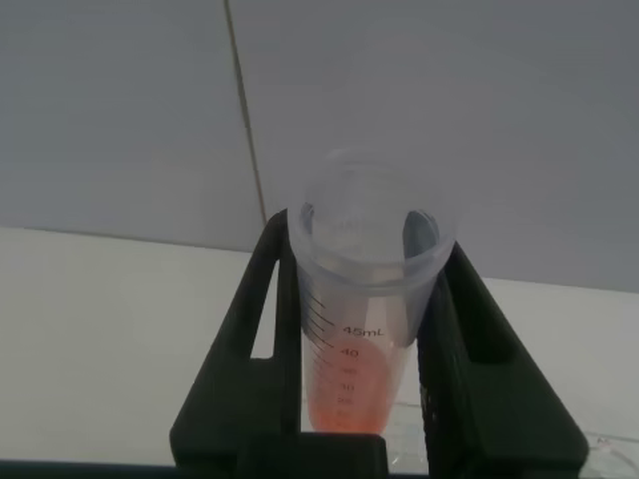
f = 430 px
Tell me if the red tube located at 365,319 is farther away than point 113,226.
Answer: nope
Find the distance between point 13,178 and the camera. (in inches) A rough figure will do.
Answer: about 17 in
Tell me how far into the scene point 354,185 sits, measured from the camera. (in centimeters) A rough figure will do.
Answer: about 12 cm
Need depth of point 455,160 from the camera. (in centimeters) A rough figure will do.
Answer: about 33 cm
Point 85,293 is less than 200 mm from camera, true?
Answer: nope
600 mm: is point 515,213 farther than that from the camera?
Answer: nope
